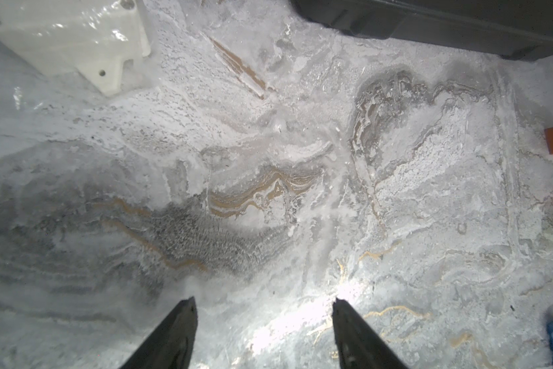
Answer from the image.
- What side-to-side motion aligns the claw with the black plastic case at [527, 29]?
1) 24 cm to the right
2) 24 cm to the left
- 1) 24 cm to the right
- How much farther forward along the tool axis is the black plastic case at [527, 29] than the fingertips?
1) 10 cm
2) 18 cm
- 2) 18 cm
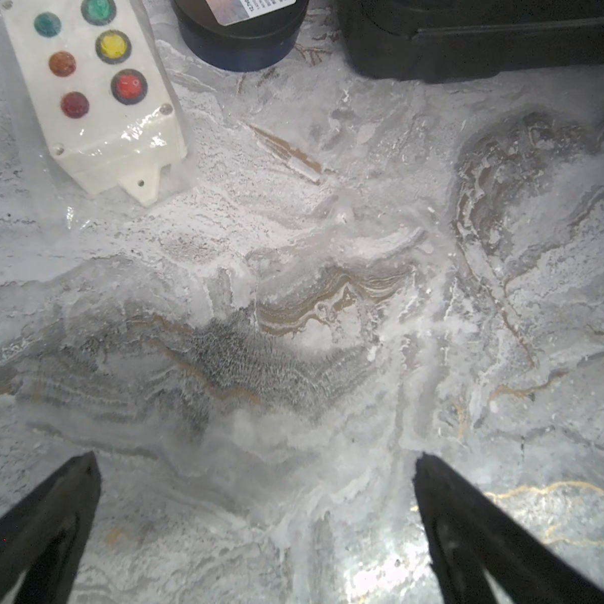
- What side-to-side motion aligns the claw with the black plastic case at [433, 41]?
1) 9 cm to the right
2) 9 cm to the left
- 1) 9 cm to the right
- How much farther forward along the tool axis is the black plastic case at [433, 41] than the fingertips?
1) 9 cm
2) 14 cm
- 2) 14 cm
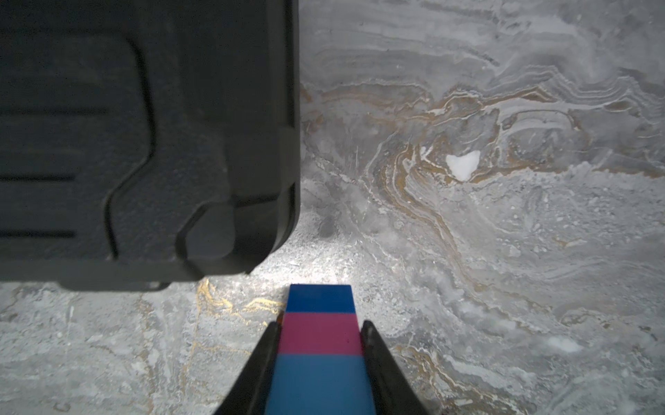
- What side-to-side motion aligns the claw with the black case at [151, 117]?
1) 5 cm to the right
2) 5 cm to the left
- 2) 5 cm to the left
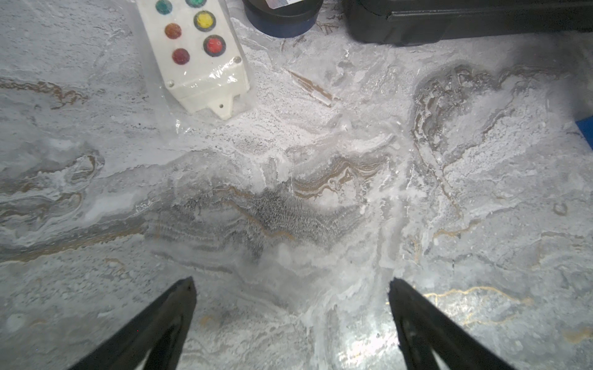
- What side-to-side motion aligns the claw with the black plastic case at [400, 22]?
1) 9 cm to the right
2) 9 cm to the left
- 1) 9 cm to the right
